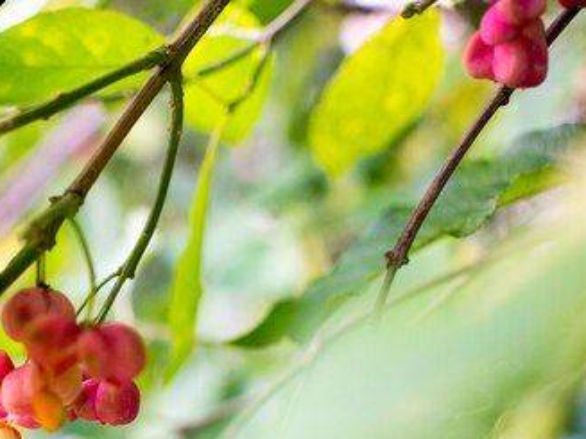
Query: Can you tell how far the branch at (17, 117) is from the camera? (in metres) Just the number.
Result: 0.269
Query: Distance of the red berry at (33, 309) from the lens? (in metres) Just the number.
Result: 0.265
